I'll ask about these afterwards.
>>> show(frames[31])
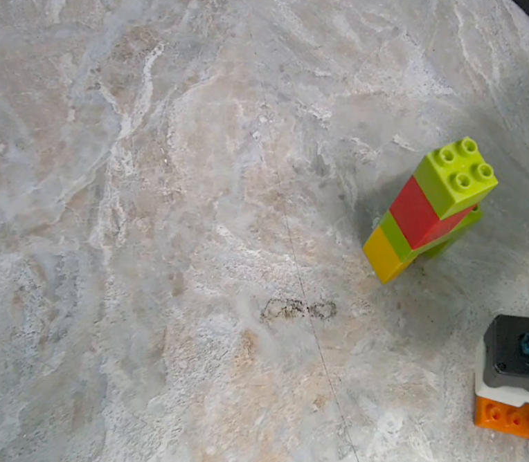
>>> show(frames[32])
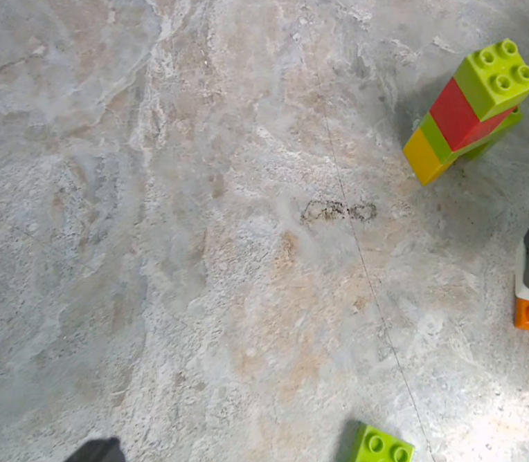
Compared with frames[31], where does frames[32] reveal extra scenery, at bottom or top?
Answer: Bottom
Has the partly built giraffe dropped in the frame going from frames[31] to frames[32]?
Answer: No
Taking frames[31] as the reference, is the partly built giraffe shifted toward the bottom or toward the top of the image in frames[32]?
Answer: Toward the top
